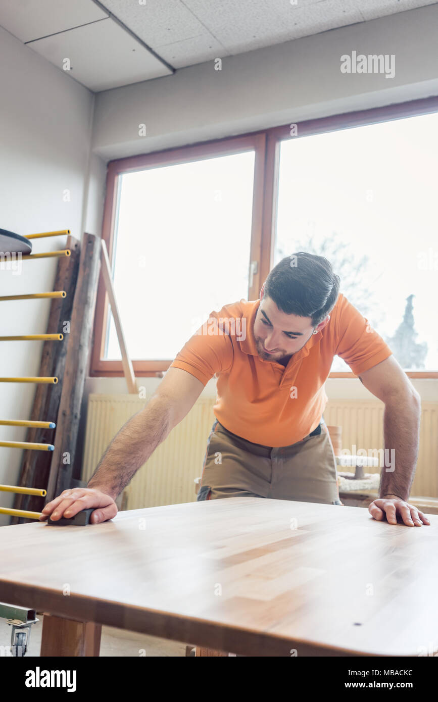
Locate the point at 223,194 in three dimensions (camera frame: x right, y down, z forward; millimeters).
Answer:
(31, -1053, 3826)

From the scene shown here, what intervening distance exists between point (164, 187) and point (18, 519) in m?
2.41

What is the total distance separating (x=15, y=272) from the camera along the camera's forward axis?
3.50m

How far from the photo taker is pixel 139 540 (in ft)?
2.83

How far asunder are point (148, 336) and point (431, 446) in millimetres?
1987

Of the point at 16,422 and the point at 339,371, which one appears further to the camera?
the point at 339,371

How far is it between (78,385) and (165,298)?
87 cm

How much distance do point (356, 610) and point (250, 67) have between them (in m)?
3.66

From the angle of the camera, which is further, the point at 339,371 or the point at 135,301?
the point at 135,301

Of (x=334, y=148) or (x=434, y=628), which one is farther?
(x=334, y=148)

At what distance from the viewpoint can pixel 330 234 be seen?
3393 mm

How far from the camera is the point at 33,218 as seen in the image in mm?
3623

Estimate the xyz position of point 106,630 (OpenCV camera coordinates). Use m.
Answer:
(-0.47, 1.17, 2.39)

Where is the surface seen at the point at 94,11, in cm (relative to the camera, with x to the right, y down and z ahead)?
(-72, -196, 328)

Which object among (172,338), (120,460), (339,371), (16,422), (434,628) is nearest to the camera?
(434,628)

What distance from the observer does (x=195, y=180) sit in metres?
3.94

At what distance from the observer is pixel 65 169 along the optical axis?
391 centimetres

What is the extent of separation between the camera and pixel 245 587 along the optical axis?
24.4 inches

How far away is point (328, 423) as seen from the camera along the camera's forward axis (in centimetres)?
308

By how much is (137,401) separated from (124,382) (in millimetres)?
275

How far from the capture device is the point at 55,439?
11.3 ft

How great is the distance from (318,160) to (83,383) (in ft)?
6.61

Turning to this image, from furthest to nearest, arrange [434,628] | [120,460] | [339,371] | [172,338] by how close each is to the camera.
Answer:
[172,338]
[339,371]
[120,460]
[434,628]
